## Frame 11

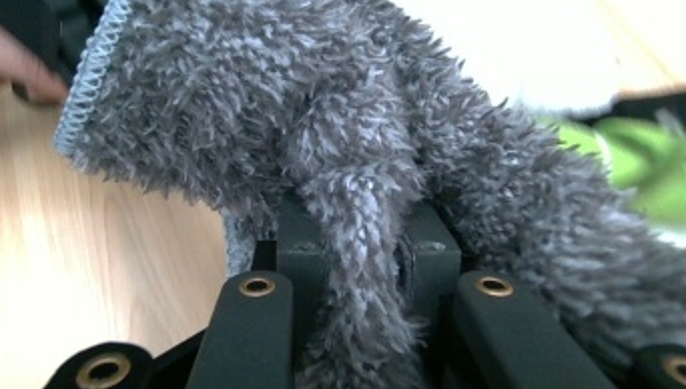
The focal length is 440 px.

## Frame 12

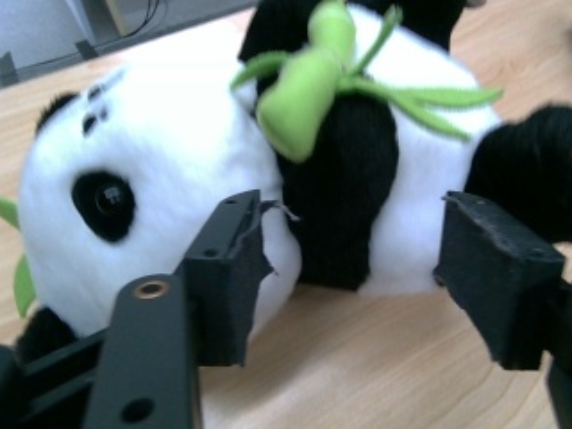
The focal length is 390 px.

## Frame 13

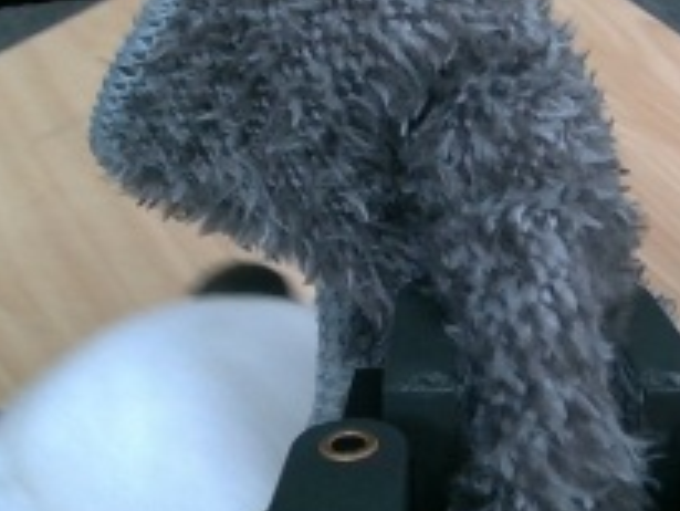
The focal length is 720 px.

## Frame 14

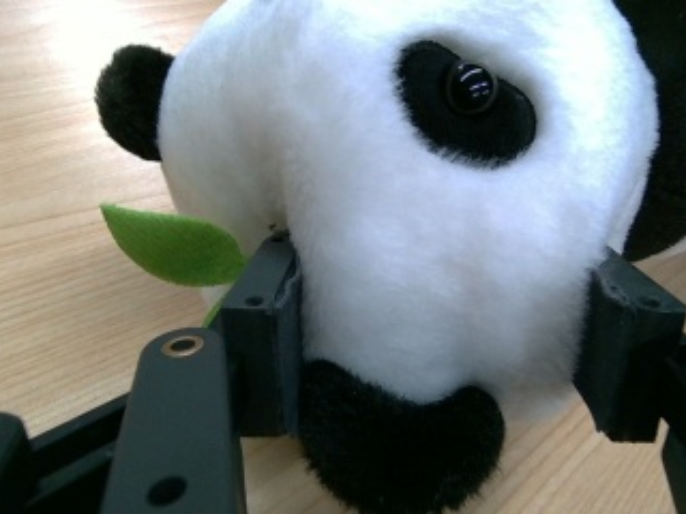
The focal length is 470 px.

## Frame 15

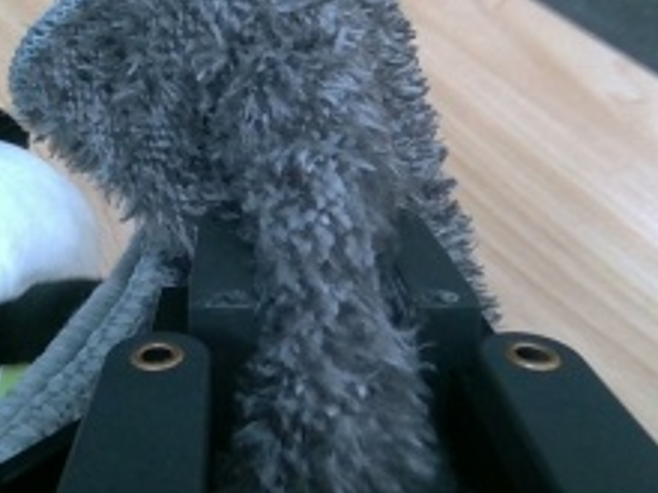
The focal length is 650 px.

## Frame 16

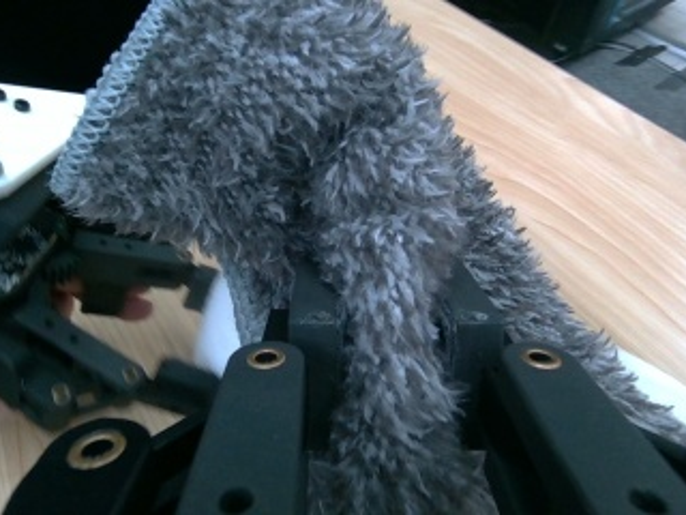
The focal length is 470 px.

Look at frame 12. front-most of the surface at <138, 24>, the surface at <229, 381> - The surface at <229, 381>.
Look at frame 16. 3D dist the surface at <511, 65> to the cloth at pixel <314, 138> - 15 inches.
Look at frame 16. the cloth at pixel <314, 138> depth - 3 inches.
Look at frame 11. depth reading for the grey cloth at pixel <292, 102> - 4 inches.
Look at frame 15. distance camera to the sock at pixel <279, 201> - 3 inches.
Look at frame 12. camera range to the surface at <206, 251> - 3 inches.
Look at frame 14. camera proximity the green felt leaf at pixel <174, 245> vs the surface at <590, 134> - The surface at <590, 134>.
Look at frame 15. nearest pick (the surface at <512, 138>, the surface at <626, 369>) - The surface at <626, 369>.
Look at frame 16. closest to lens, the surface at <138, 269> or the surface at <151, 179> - The surface at <151, 179>.
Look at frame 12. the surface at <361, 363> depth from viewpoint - 7 inches.
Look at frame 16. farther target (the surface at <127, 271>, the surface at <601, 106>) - The surface at <601, 106>.
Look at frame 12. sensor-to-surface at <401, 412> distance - 7 inches.
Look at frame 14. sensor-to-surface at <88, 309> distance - 6 inches.
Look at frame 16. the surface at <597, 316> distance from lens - 11 inches.
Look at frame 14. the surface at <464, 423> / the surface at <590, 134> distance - 2 inches.
